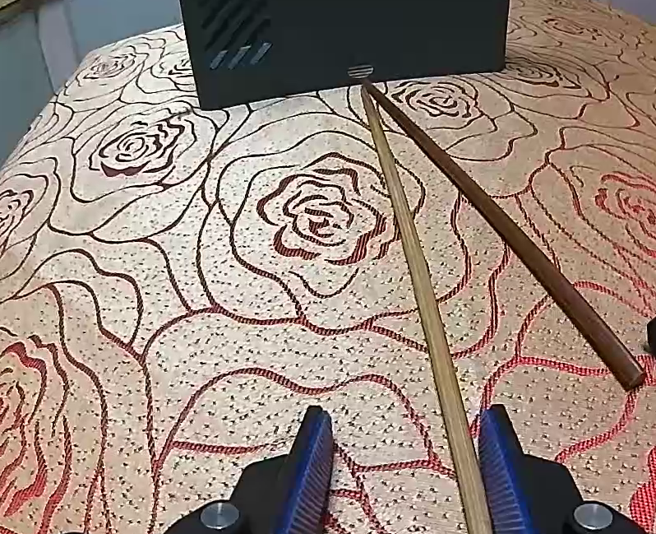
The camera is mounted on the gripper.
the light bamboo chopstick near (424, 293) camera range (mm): 164
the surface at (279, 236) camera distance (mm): 196
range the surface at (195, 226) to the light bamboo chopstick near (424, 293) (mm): 101
